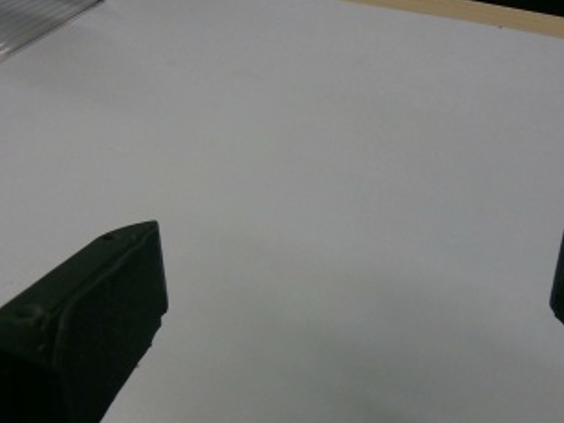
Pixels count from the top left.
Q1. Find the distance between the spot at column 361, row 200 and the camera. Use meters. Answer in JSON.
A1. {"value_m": 0.217}

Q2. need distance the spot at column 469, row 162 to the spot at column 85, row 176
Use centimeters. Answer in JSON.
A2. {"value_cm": 22.8}

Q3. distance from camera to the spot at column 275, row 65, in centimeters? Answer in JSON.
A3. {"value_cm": 30.4}

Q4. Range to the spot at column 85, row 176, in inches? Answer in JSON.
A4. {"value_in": 9.7}

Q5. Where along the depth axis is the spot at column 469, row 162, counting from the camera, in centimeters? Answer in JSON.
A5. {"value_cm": 22.7}

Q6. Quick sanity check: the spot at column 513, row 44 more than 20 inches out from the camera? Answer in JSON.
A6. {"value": false}

